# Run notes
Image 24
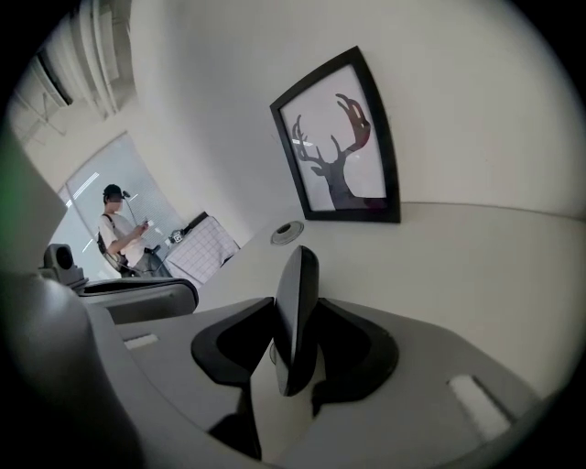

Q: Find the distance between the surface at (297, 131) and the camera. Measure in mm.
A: Somewhere near 178 millimeters.
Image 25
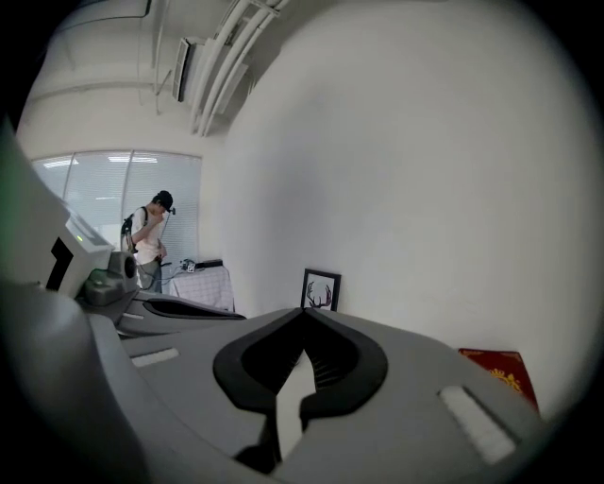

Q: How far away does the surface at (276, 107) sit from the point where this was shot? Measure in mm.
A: Close to 722 millimeters.
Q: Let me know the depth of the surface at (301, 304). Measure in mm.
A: Around 528 millimeters.
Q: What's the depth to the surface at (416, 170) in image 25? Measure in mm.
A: Roughly 271 millimeters.
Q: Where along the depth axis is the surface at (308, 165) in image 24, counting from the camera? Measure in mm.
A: Close to 197 millimeters.
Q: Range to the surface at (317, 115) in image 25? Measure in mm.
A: Somewhere near 482 millimeters.
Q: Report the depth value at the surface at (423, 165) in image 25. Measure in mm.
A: 258 millimeters, roughly.
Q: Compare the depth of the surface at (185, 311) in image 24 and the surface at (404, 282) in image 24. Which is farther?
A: The surface at (404, 282) in image 24 is deeper.
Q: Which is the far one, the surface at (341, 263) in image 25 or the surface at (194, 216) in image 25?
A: That would be the surface at (194, 216) in image 25.
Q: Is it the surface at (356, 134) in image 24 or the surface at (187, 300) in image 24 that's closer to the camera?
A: It's the surface at (187, 300) in image 24.
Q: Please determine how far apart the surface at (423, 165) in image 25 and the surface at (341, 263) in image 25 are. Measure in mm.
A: Around 352 millimeters.
